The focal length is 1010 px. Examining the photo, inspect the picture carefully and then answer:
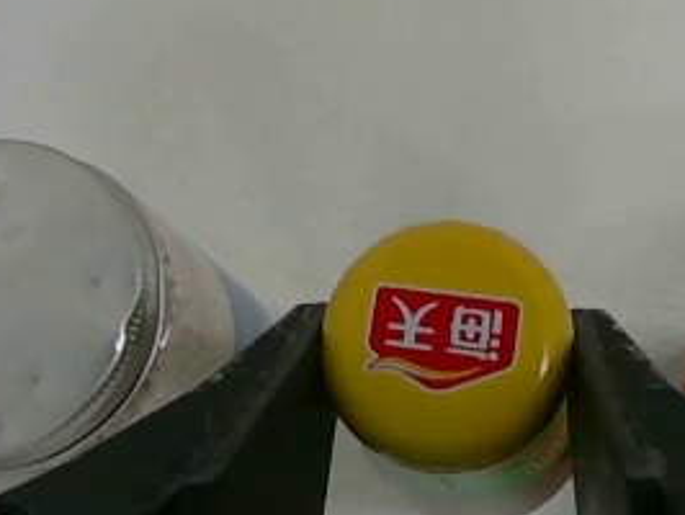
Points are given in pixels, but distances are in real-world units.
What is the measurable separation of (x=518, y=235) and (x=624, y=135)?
50 mm

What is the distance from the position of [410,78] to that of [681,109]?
3.63 inches

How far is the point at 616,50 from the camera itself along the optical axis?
0.333 meters

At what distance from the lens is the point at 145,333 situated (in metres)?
0.183

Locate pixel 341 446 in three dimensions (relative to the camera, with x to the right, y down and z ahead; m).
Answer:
(0.001, 0.058, 0.317)

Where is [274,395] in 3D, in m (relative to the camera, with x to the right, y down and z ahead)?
(-0.007, 0.015, 0.110)

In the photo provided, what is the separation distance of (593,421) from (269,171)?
24.6 cm

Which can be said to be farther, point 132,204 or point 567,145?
point 567,145

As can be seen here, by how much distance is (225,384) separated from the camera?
0.113 meters

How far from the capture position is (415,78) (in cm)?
34.1

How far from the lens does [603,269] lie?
0.317m

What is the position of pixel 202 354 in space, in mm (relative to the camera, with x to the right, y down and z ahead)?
(-28, 19, 210)

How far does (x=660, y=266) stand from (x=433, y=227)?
199mm

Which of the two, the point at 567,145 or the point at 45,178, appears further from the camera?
the point at 567,145

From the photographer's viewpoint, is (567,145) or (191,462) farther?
(567,145)

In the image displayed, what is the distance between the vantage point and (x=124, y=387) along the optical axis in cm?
18.3

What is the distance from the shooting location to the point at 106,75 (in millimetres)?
357

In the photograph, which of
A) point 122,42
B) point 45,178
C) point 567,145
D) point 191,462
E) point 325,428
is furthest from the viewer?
point 122,42

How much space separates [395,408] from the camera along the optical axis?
4.92 inches

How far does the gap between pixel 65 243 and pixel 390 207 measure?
6.38 inches

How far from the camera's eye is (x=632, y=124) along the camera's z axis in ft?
1.070

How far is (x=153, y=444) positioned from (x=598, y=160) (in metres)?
0.254

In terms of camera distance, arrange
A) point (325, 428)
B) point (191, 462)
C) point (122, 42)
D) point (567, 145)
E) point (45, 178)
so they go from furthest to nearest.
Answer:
point (122, 42), point (567, 145), point (45, 178), point (325, 428), point (191, 462)
